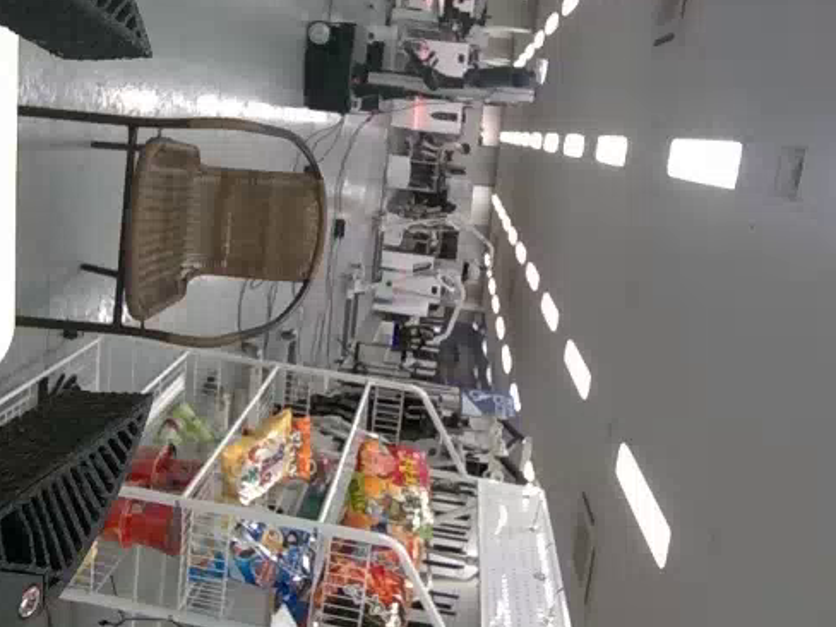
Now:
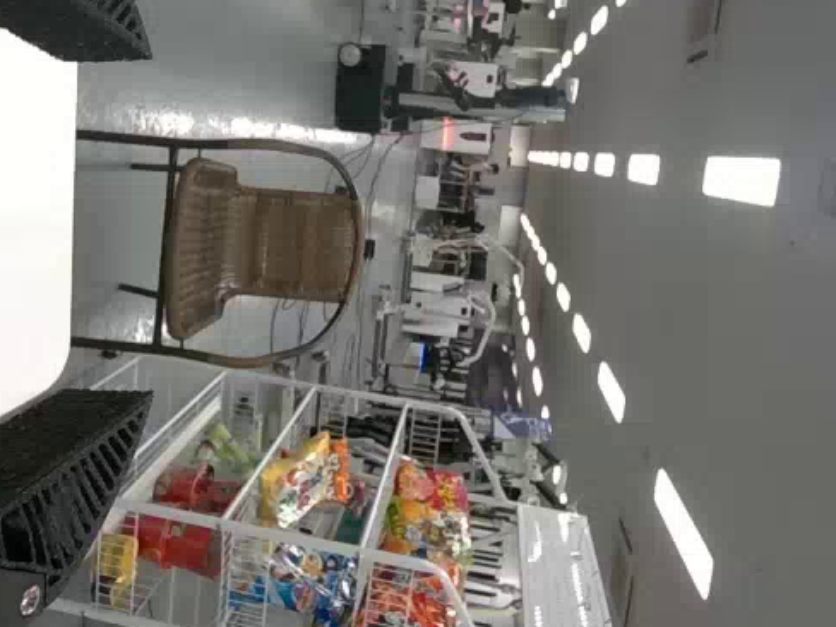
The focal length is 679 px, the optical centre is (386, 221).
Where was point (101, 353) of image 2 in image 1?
[62, 334]
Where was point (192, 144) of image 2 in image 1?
[153, 123]
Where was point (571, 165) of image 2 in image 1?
[541, 145]
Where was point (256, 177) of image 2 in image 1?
[219, 156]
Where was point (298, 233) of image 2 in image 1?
[262, 213]
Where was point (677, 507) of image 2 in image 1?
[637, 480]
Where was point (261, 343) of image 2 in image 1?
[227, 322]
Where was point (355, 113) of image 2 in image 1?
[324, 92]
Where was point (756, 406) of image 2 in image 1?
[714, 383]
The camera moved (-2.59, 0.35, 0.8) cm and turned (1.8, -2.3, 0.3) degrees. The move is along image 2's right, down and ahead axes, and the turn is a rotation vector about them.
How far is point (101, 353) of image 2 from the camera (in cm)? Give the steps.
In image 1: (62, 334)
Lens distortion: small
With the camera's turn undone = (62, 334) rotated by (-1.8, 2.3, -0.3) degrees = (94, 355)
Parallax in x = 94 - 101 = -7 px, too small to triangulate
Estimated depth: about 201.1 cm
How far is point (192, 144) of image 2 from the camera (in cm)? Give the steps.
In image 1: (153, 123)
Lens distortion: small
With the camera's turn undone = (153, 123) rotated by (-1.8, 2.3, -0.3) degrees = (183, 147)
Parallax in x = 183 - 192 = -9 px, too small to triangulate
Estimated depth: about 156.2 cm
